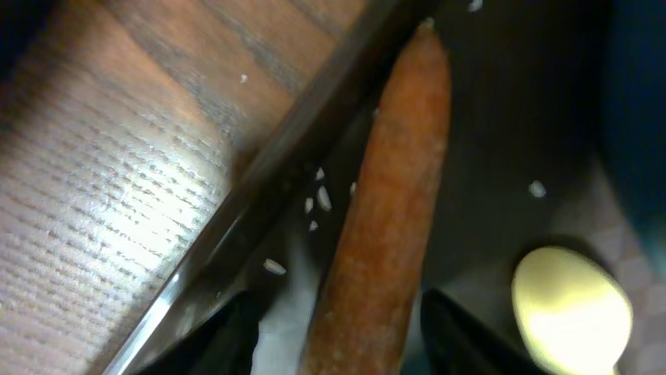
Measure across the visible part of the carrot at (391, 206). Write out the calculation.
True size ≈ 1.8 cm
Opposite edges: (353, 197), (431, 216)
Apparent size = sqrt((431 - 353)^2 + (216 - 197)^2) = 80 px
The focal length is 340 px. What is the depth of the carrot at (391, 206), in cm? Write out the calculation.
Depth = focal length * true size / apparent size = 340 * 1.8 / 80 = 7.7 cm
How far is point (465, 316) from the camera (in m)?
0.075
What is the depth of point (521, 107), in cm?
9.3
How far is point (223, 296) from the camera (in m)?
0.093
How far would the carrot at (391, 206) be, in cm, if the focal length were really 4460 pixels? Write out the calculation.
Depth = focal length * true size / apparent size = 4460 * 1.8 / 80 = 100.3 cm
